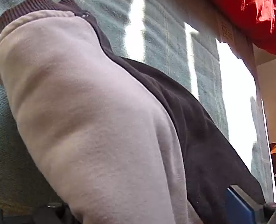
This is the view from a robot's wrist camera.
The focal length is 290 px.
Input: Estimate depth: the sweatshirt near column 100, row 132. A rough figure will do.
Output: 11cm
Input: I need to know which is nearer the camera, the surface at column 188, row 49 or the surface at column 61, row 52.
Output: the surface at column 61, row 52
Input: Guess how far the surface at column 85, row 191 is from the lens. A rough figure will do.
Output: 11cm
Input: Are the camera and the surface at column 67, row 60 more than 9cm apart?
Output: yes
Input: Estimate the distance from the camera to the surface at column 39, row 99. A rough figure will do.
Output: 12cm
Input: If I'm looking through this camera, how far away is the surface at column 74, row 120? A rough figure will do.
Output: 12cm
